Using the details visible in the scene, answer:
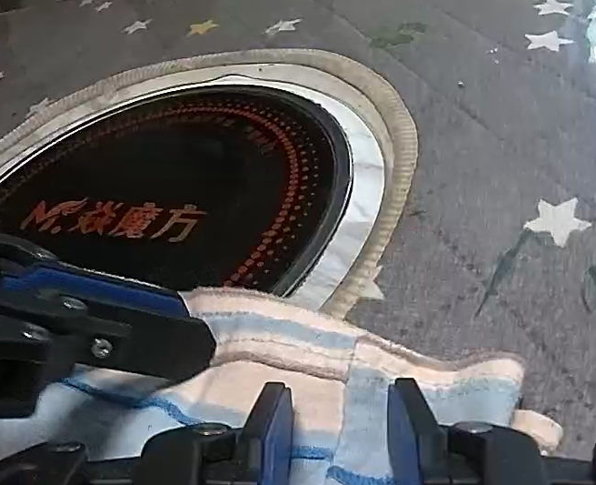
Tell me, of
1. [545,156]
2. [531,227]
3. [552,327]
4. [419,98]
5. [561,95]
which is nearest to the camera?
[552,327]

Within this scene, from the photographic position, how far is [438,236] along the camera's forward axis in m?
0.238

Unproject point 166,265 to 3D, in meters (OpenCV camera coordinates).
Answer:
(-0.054, 0.009, 0.273)

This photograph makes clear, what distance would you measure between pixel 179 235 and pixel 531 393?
0.164 m

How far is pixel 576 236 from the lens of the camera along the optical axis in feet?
0.715

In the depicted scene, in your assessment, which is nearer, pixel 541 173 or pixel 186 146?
pixel 541 173

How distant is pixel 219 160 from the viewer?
325mm

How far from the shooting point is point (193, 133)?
35.5cm

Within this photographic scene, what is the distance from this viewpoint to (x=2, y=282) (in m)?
0.174

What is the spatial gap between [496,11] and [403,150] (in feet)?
0.477

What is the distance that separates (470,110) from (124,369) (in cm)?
19.6

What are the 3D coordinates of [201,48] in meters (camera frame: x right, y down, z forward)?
(-0.066, -0.130, 0.440)

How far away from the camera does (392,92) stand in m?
0.325

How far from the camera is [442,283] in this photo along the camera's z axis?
0.221 m

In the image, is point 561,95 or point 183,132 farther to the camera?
point 183,132

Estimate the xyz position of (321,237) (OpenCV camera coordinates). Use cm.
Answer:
(0.9, -0.2, 25.6)

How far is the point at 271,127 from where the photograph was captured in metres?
0.334

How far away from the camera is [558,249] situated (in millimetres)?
216

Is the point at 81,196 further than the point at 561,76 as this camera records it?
Yes

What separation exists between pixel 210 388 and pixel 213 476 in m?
0.092

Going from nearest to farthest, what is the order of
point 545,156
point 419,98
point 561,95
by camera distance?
1. point 545,156
2. point 561,95
3. point 419,98

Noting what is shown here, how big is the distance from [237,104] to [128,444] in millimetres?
233

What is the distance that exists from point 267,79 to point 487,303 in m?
0.216
